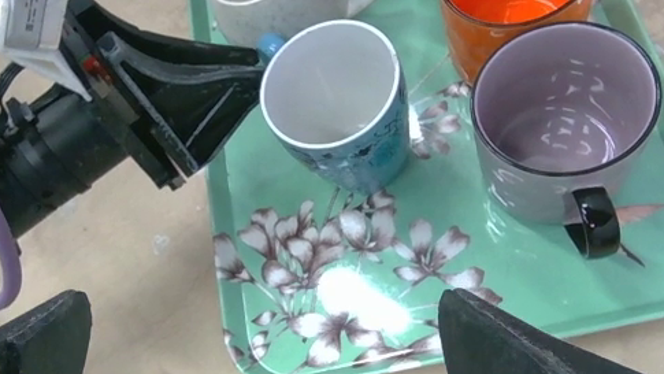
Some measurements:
[request] Moving the mug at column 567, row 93 away from the photo's centre by pushing: which side is the pusher on, right or left?
[reply] left
[request] Sweeping your eyes across from the right edge, would the mug be seen after or before the midpoint?
[reply] before
